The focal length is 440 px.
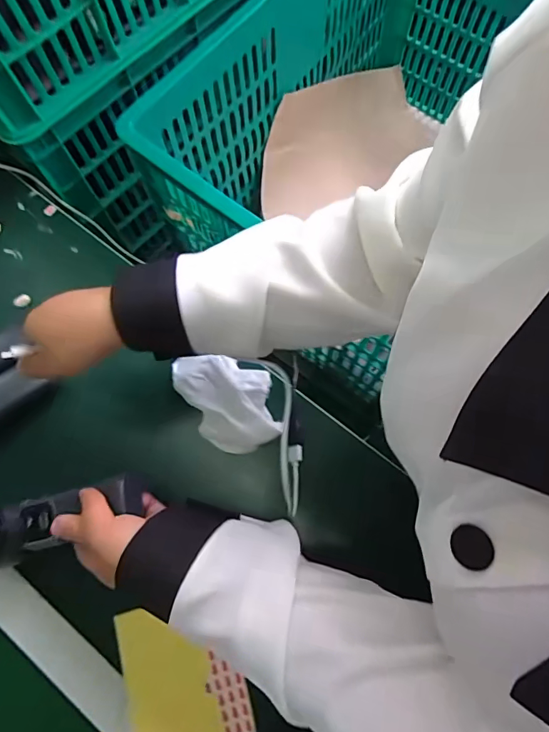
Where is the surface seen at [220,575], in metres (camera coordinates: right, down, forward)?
(-0.035, 0.137, 0.287)

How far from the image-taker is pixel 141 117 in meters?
0.50

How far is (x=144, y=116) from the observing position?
507 mm

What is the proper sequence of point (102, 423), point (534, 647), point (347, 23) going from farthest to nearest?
1. point (347, 23)
2. point (102, 423)
3. point (534, 647)

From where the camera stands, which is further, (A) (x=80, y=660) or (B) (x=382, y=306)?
(A) (x=80, y=660)

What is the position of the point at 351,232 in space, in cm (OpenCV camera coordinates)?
(5.2, -8.8, 29.1)

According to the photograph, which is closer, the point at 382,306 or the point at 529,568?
the point at 529,568

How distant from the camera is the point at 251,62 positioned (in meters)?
0.58

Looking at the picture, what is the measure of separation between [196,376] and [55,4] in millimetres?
380

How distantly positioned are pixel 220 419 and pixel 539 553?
312 millimetres

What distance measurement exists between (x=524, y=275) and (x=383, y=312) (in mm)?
128

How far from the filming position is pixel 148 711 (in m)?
0.37

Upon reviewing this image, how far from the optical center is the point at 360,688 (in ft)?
0.79

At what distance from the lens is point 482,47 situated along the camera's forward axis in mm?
789

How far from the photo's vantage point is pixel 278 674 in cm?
25.8

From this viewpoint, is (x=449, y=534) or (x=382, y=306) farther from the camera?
(x=382, y=306)

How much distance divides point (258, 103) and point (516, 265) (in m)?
0.61

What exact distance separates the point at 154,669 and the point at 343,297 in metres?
0.36

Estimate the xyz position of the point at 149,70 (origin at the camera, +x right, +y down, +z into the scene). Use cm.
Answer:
(-15.0, -35.9, 54.2)

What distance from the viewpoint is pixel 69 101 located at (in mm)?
498

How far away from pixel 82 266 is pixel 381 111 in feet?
2.36

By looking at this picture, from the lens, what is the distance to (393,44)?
887mm

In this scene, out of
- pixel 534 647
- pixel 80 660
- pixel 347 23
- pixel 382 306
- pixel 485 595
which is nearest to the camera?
pixel 534 647
